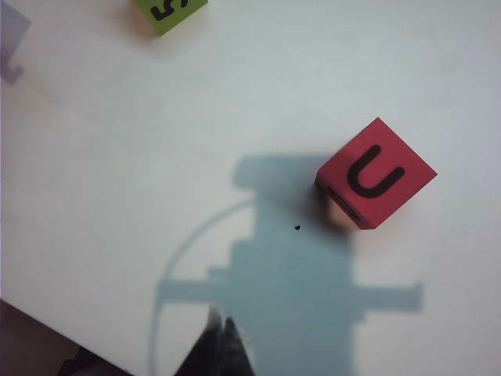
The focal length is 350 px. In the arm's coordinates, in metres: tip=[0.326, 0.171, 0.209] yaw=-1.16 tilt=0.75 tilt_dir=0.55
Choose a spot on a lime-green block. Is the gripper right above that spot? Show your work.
Lime-green block: at (164, 13)
Where the gripper would land: (274, 280)
Error right in the picture ≈ -0.088 m
Error up in the picture ≈ 0.208 m
Picture right, in the arm's axes = (cos(yaw), sin(yaw)) = (cos(-1.16), sin(-1.16)) = (0.399, -0.917)
Picture up, in the arm's axes = (-sin(yaw), cos(yaw)) = (0.917, 0.399)
Move = error right × picture right + error up × picture up = -0.088 × (0.399, -0.917) + 0.208 × (0.917, 0.399) = (0.156, 0.164) m
Target = tip + move = (0.326, 0.171) + (0.156, 0.164) = (0.482, 0.335) m
Distance to move = √(0.156² + 0.164²) = 0.226 m
Lined up (within 0.02 m)? 0.226 ≥ 0.02, so no
